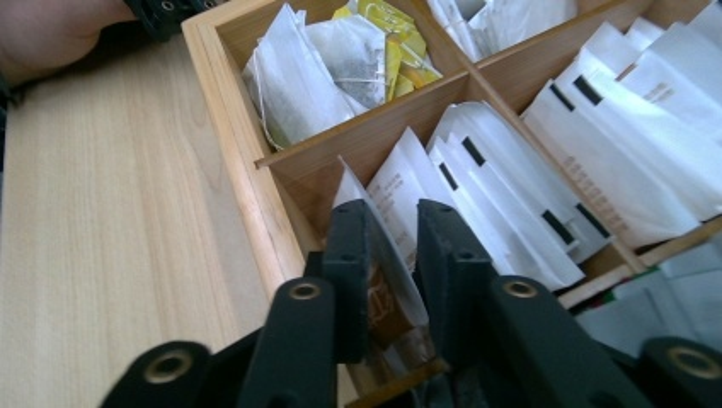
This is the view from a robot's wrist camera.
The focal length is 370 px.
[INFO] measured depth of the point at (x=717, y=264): 7 centimeters
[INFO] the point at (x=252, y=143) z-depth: 11 centimeters
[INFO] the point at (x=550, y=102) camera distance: 10 centimeters
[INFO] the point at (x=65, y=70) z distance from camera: 26 centimeters
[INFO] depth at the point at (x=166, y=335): 17 centimeters
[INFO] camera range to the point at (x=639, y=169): 9 centimeters
